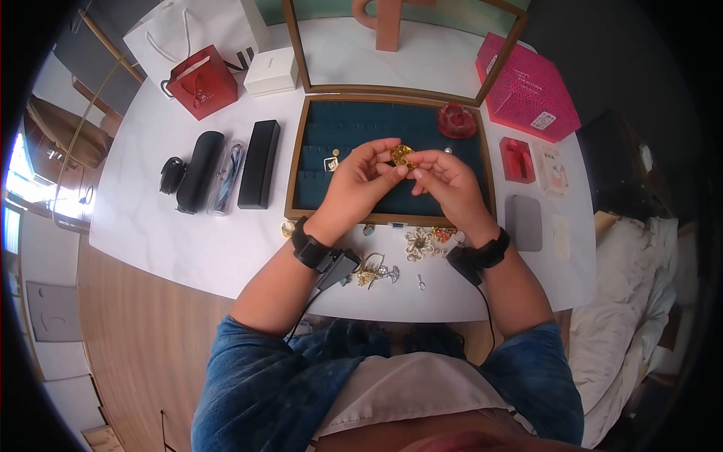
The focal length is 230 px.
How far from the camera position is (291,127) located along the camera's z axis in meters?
0.415

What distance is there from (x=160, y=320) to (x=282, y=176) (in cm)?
166.5

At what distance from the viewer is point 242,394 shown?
0.549 feet

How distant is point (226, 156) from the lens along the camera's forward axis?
38.6 cm

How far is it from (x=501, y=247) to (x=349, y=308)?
24.8 cm

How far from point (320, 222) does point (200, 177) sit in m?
0.289

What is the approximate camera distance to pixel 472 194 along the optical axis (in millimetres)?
286

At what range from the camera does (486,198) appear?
36.2 cm

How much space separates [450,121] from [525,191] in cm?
21.2

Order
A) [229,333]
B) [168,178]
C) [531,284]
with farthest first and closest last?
[168,178]
[531,284]
[229,333]

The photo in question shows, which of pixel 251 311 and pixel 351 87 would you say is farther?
pixel 351 87

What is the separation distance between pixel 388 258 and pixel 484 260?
0.151m

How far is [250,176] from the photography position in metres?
0.363

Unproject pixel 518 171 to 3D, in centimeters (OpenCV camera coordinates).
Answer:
(30.5, -10.4, 36.2)

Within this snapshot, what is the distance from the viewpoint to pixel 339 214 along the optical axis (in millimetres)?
285

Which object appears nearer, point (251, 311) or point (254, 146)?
point (251, 311)

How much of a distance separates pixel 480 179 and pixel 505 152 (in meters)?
0.097

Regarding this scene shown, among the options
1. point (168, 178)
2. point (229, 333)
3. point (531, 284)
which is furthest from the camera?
point (168, 178)

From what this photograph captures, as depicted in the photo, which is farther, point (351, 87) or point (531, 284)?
point (351, 87)

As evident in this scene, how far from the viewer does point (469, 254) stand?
0.315m

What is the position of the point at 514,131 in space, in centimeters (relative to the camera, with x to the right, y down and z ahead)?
(36.4, -22.2, 42.6)

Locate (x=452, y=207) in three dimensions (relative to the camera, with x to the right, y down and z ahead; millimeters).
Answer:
(123, -25, 293)

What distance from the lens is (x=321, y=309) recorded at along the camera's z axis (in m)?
0.349
